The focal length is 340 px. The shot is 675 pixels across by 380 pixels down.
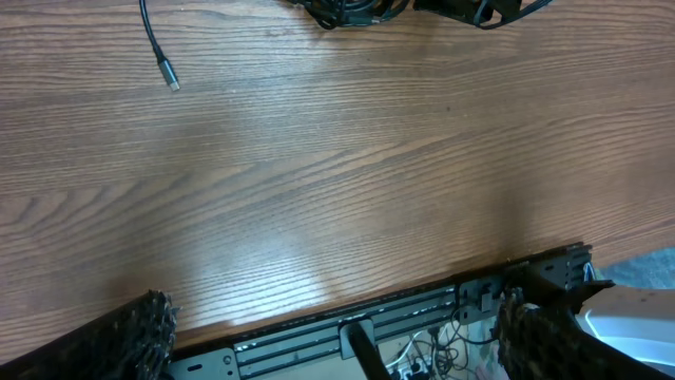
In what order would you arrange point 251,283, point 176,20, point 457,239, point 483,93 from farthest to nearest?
point 457,239, point 483,93, point 251,283, point 176,20

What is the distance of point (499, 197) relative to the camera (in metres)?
0.489

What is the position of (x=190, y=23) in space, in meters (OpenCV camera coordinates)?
(-0.145, -0.163, 0.333)

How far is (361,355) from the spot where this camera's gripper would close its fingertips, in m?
0.347

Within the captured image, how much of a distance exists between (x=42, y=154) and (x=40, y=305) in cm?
15.8

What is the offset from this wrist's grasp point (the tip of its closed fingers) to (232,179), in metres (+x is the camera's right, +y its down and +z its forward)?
(-0.116, -0.045, 0.284)

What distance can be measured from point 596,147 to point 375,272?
0.392 metres

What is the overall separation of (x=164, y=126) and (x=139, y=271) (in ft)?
0.530

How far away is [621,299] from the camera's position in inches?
12.24

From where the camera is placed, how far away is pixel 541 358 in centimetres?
7.9

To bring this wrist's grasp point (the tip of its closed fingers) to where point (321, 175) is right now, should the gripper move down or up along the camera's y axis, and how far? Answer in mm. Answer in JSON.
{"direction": "up", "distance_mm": 51}

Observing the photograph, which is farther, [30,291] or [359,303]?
[359,303]

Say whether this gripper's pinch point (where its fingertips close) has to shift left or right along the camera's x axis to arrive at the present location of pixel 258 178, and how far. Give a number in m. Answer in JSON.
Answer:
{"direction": "left", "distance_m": 0.089}

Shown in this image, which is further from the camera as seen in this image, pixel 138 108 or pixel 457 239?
pixel 457 239

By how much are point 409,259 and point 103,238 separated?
1.193 feet

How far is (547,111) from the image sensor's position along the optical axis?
478 mm

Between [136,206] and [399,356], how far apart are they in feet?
1.291

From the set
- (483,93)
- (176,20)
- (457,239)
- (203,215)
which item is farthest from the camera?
(457,239)

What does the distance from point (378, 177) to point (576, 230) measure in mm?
365

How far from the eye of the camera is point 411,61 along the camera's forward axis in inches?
15.98

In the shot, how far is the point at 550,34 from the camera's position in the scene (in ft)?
1.480

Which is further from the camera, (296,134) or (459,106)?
(459,106)

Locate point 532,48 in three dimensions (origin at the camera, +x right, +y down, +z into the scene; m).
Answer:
(0.255, -0.188, 0.448)

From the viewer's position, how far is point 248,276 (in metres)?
0.409

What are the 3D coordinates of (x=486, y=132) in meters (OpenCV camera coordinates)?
(0.198, -0.078, 0.458)

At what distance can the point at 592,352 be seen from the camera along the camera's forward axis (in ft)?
0.212

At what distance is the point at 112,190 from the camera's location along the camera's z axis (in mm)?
347
